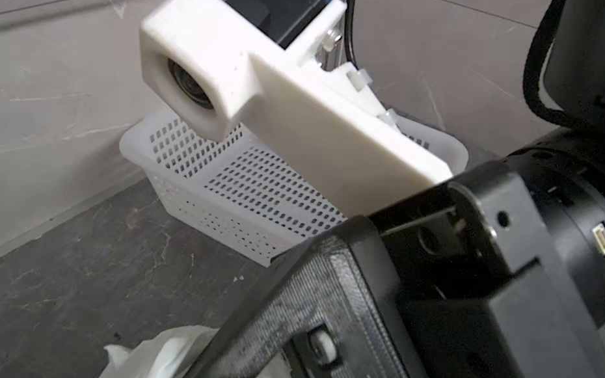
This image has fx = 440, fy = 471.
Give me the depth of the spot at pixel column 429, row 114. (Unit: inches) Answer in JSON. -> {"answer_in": 33.5}
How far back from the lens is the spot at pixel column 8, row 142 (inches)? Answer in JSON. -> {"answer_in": 18.8}
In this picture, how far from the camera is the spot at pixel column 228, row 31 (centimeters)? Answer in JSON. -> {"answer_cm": 11.3}
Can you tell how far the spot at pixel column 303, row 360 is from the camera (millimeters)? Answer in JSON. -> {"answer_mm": 103}
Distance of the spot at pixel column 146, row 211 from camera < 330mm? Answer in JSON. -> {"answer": false}
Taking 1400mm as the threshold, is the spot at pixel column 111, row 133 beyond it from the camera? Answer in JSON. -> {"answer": false}
